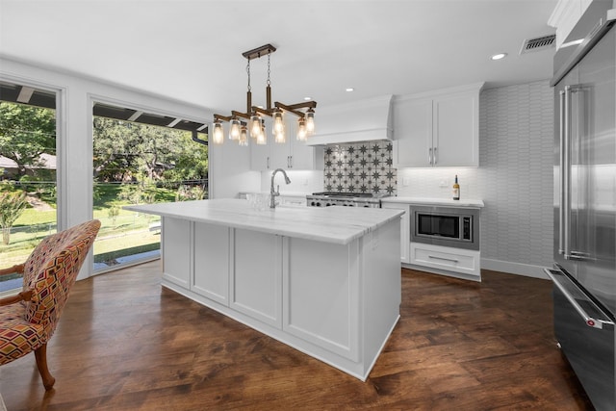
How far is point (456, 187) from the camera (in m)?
3.882
